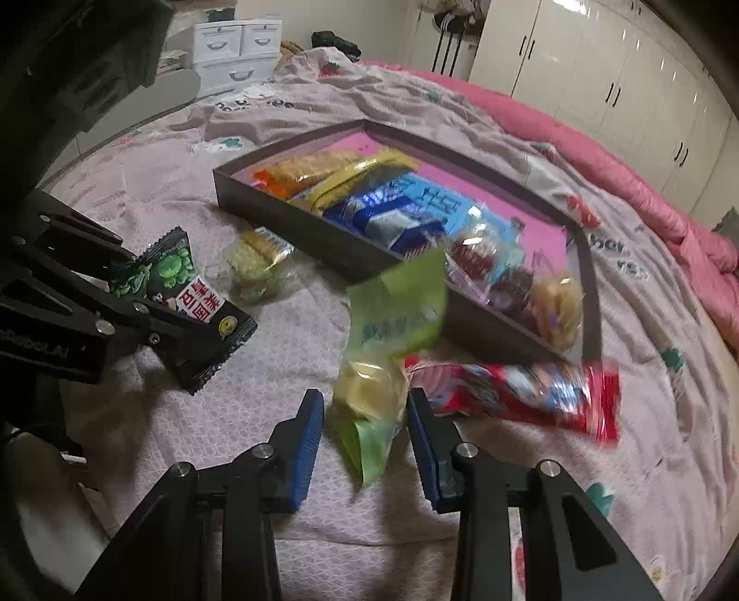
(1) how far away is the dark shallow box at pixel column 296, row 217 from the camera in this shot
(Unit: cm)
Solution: 15.9cm
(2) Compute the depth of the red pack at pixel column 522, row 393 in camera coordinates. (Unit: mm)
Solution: 104mm
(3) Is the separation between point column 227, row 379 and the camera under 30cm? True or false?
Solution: true
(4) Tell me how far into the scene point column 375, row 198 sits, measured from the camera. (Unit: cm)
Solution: 18.0cm
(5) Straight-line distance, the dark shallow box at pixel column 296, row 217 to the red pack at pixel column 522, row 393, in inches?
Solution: 6.0in
